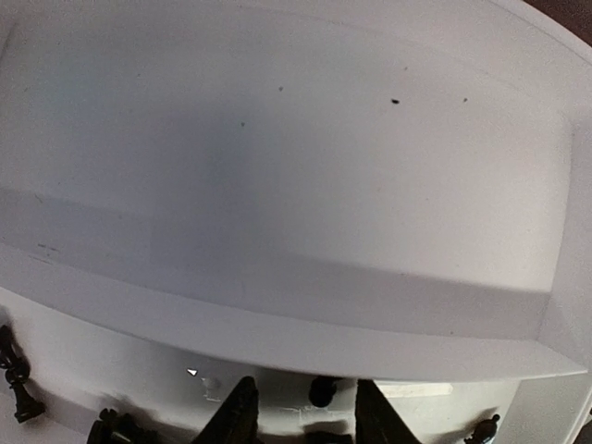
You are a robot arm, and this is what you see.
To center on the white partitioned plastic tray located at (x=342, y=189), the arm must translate right.
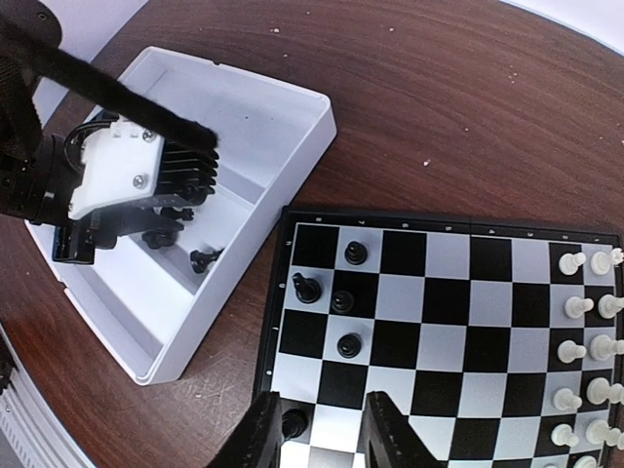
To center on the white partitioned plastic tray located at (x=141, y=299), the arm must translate left.
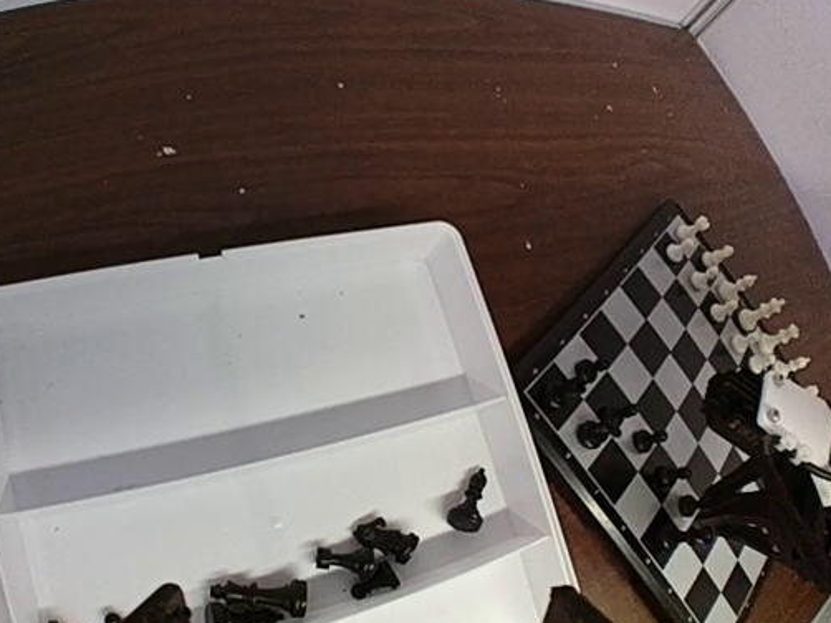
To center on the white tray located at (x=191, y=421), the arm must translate left.
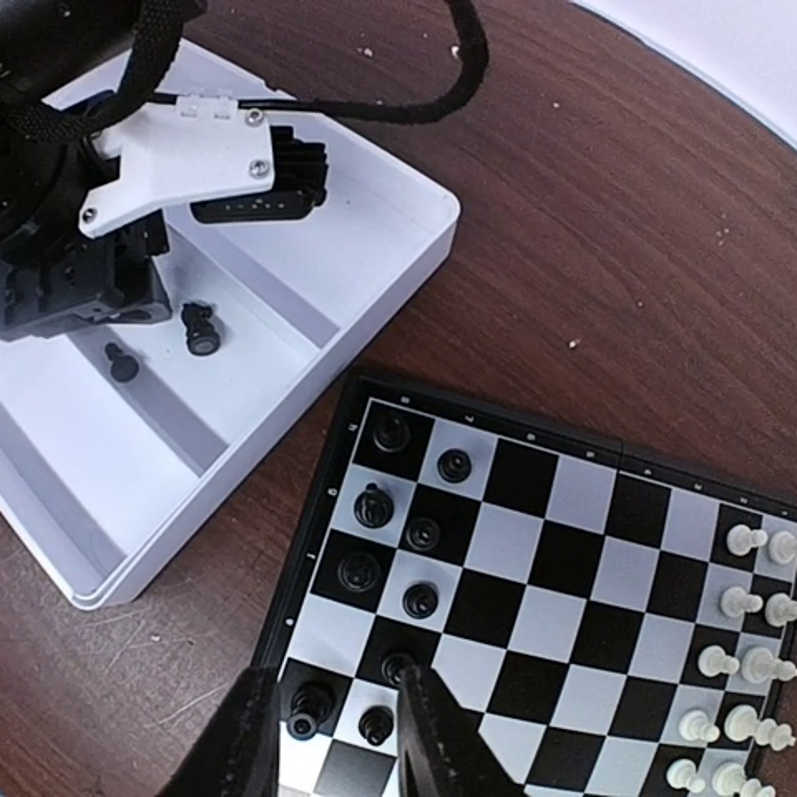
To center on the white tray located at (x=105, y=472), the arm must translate left.
